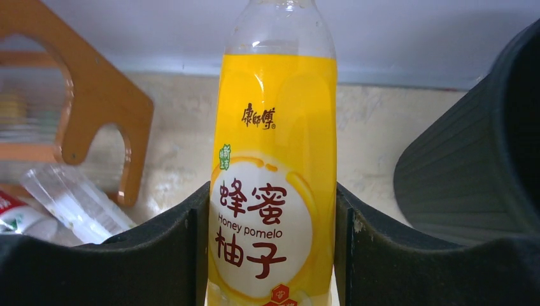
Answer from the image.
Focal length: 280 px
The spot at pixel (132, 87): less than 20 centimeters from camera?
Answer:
Nope
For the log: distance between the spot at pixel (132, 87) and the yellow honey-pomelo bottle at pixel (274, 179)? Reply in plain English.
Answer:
Roughly 41.6 centimeters in a straight line.
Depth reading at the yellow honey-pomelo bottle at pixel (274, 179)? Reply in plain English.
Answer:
The camera is 9.5 centimeters from the yellow honey-pomelo bottle at pixel (274, 179).
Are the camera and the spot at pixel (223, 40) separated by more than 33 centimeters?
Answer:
Yep
